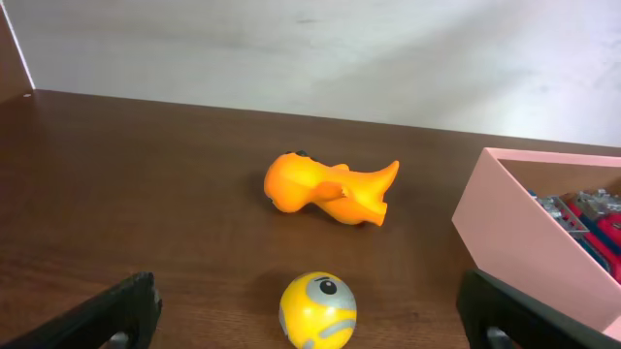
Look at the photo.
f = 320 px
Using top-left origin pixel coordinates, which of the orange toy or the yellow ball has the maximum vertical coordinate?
The yellow ball

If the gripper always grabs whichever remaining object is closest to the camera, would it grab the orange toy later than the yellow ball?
Yes

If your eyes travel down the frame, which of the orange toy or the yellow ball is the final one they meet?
The yellow ball

